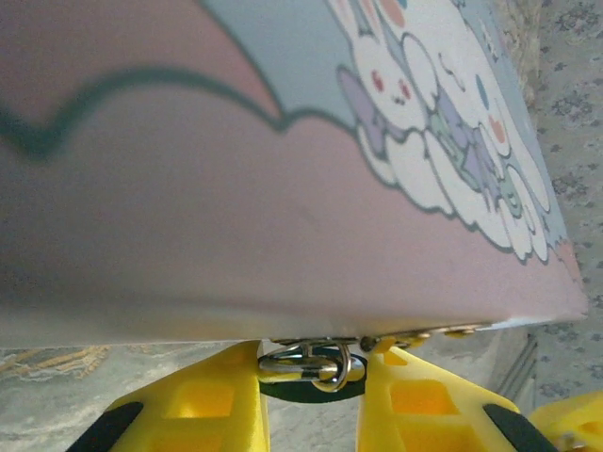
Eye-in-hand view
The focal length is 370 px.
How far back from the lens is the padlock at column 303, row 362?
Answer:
Close to 77 millimeters.
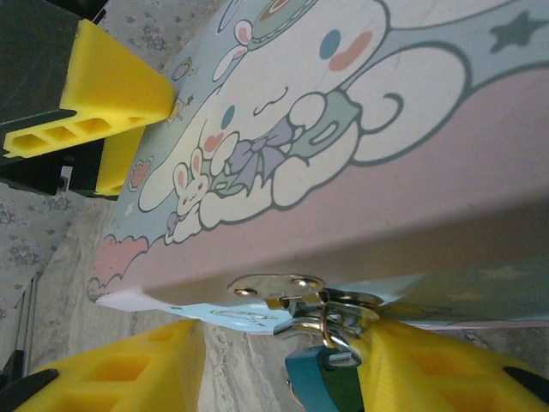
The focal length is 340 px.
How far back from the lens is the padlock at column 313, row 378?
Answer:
Close to 83 millimeters.
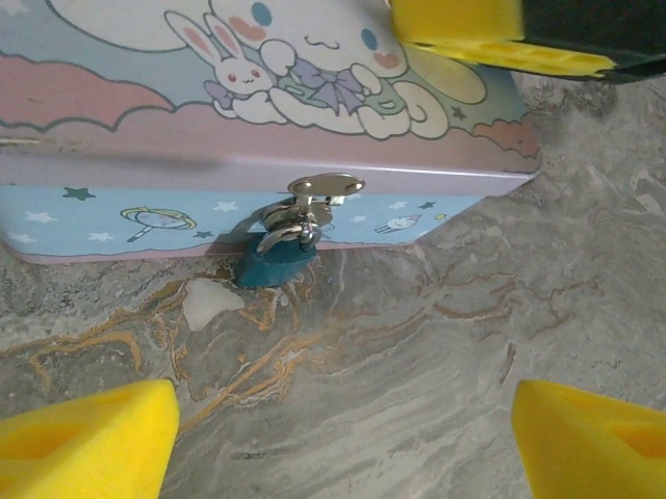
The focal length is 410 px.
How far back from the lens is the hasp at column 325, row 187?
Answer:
Close to 111 millimeters.
